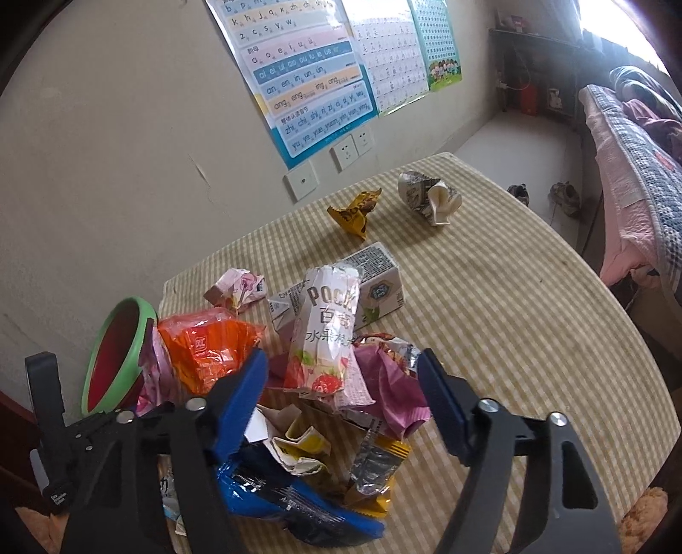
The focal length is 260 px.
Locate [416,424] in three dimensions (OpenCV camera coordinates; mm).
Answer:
(44, 80, 134)

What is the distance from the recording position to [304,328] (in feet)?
0.480

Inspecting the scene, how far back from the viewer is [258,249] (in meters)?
0.354

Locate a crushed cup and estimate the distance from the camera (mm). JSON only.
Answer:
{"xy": [429, 198], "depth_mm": 266}

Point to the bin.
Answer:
[117, 354]

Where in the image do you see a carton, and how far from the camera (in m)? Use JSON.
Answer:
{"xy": [375, 286], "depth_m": 0.205}

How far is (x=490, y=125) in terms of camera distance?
4.261 ft

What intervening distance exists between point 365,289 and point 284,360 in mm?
83

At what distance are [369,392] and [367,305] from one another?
8.0 cm

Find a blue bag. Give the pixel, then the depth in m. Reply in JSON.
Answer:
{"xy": [290, 503], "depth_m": 0.108}

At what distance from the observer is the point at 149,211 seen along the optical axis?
0.424 metres

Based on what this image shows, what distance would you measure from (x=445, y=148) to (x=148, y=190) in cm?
124.9

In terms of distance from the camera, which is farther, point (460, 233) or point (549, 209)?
point (549, 209)

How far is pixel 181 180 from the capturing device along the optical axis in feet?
1.471

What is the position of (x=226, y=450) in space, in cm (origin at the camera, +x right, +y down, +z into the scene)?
(-3.5, 4.9, 6.3)

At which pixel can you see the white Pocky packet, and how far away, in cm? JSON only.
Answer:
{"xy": [326, 337], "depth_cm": 14.1}

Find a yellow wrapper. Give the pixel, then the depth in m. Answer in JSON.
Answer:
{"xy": [354, 211], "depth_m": 0.283}

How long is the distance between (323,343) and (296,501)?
97 millimetres

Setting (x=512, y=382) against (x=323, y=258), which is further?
(x=323, y=258)

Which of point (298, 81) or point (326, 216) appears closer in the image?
point (326, 216)

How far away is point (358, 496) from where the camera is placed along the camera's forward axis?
11.6 cm

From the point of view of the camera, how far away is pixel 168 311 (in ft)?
1.120

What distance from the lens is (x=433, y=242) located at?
0.272 meters
